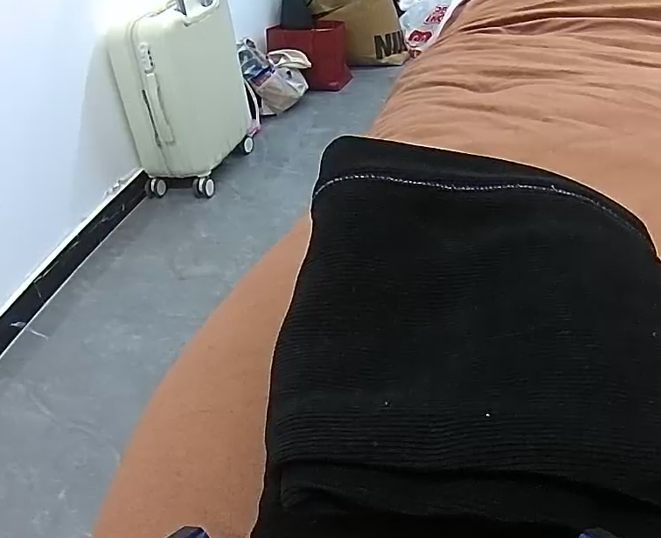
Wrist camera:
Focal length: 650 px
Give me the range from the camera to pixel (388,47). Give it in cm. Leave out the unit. 238
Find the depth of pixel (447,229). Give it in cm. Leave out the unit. 33
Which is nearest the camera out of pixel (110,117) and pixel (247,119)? pixel (110,117)
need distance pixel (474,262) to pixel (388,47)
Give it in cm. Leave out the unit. 223
